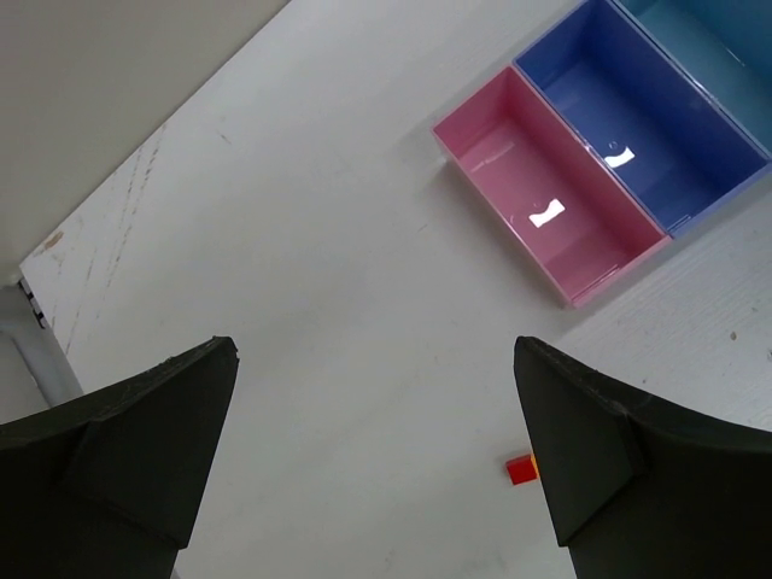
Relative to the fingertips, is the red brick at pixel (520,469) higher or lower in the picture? Lower.
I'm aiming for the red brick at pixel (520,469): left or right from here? Right.
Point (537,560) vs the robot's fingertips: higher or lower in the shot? Lower.
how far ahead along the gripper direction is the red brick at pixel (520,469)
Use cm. Around 4.4 cm.
